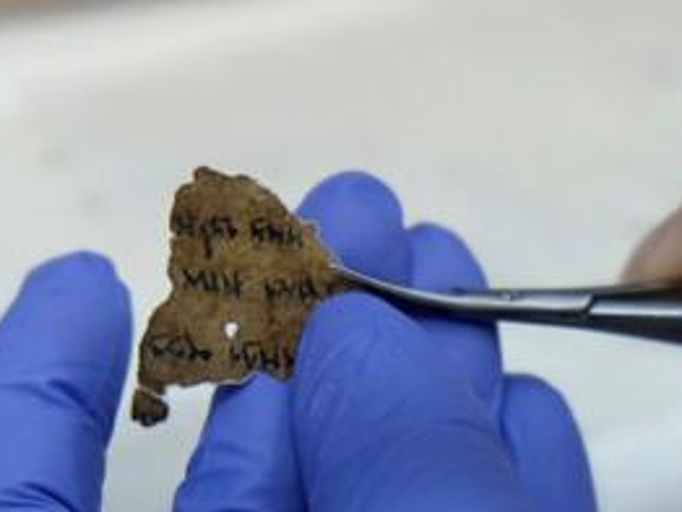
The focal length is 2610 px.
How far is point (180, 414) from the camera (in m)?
0.362
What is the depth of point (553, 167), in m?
0.422
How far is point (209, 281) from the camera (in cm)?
30.5
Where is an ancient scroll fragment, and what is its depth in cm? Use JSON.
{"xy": [230, 289], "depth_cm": 30.6}
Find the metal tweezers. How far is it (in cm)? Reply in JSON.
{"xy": [571, 307], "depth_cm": 32.1}
